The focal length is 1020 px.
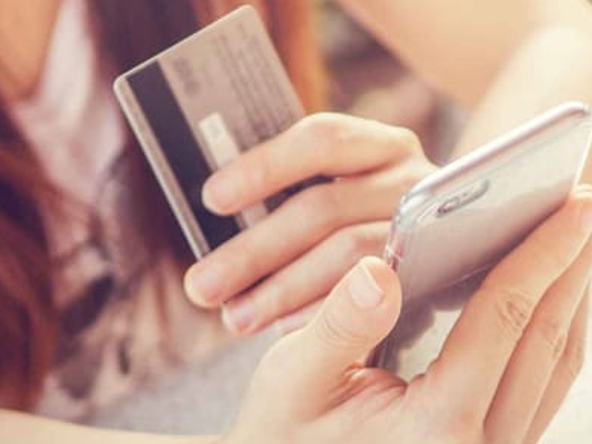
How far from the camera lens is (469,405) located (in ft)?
1.39

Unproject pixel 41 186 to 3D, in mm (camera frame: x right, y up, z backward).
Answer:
(-177, 25, -716)

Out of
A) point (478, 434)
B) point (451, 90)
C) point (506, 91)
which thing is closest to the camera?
point (478, 434)

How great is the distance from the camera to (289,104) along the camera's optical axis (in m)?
0.54

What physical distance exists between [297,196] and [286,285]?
0.05 m

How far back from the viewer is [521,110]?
677mm

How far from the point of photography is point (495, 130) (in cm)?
68

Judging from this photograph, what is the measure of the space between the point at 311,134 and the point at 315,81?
34cm

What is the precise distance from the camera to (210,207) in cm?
52

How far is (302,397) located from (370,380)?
0.04 m

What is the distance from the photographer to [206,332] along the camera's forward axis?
0.81 m

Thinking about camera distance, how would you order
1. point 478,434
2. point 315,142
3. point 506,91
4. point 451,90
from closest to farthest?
point 478,434
point 315,142
point 506,91
point 451,90

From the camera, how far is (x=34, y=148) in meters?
0.72

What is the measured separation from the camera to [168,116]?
522mm

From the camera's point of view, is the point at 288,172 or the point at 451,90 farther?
the point at 451,90

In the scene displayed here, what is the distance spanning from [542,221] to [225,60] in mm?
182

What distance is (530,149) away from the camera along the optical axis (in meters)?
0.41

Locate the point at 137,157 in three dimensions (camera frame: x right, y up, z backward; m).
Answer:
(-0.12, 0.05, -0.76)

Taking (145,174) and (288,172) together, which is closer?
(288,172)

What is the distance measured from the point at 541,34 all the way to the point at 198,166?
0.32 meters

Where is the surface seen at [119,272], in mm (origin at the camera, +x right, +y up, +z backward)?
(-134, -39, -775)

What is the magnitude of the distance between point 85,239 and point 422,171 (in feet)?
0.99

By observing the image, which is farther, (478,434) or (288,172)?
(288,172)
